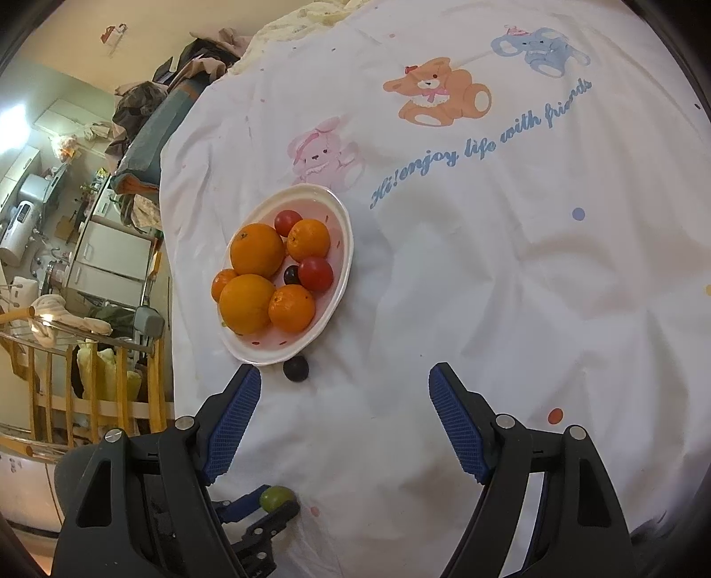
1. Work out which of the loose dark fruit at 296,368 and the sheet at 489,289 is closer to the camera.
The sheet
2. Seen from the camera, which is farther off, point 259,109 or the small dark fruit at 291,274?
Point 259,109
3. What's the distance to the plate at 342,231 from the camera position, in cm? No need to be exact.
24 centimeters
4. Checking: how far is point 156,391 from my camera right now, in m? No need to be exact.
1.17 meters
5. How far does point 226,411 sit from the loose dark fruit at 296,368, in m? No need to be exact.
0.16 meters
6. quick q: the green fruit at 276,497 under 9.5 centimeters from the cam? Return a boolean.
False
